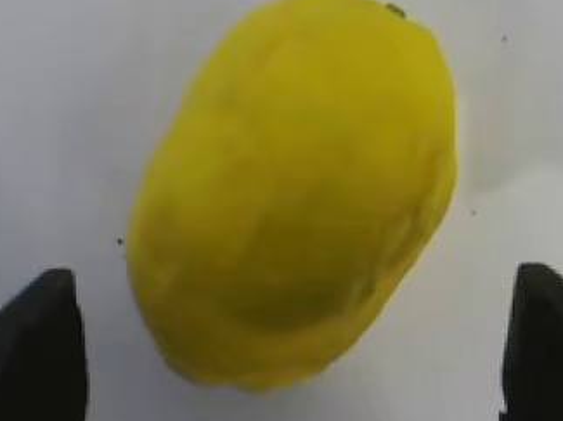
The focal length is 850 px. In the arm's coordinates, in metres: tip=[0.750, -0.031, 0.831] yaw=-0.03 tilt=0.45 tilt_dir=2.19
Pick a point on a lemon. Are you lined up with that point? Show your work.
Lemon: at (295, 187)
Where the gripper would land: (297, 314)
Error right in the image ≈ -0.001 m
Error up in the image ≈ 0.019 m
Image right, in the arm's axes = (cos(yaw), sin(yaw)) = (cos(-0.03), sin(-0.03)) = (1.000, -0.030)
Image up, in the arm's axes = (-sin(yaw), cos(yaw)) = (0.030, 1.000)
Move = error right × image right + error up × image up = -0.001 × (1.000, -0.030) + 0.019 × (0.030, 1.000) = (0.000, 0.019) m
Target = tip + move = (0.750, -0.031) + (0.000, 0.019) = (0.750, -0.012) m
Distance to move = √(0.000² + 0.019²) = 0.019 m
Lined up (within 0.02 m)? 0.019 < 0.02, so yes
